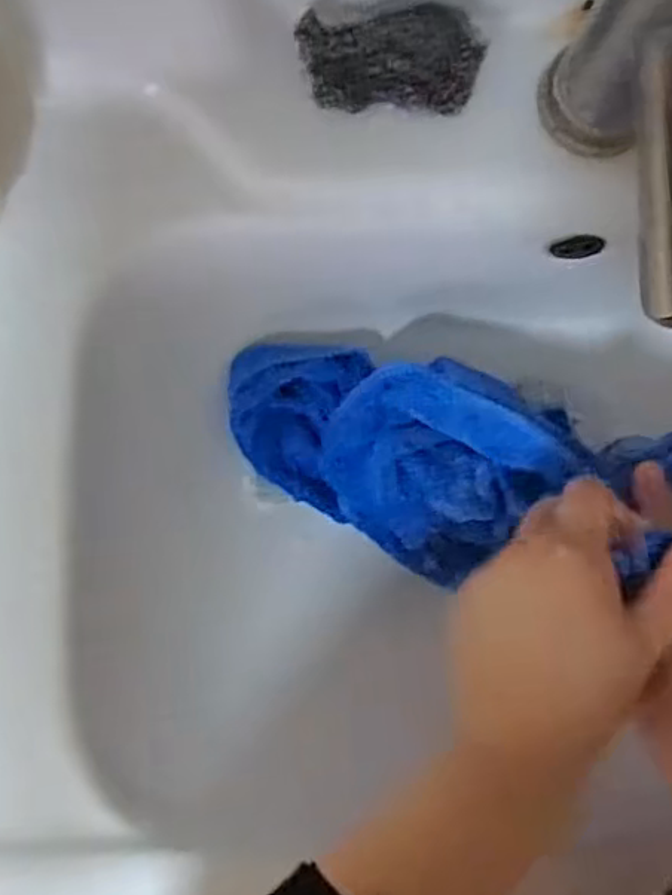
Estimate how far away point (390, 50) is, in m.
0.394
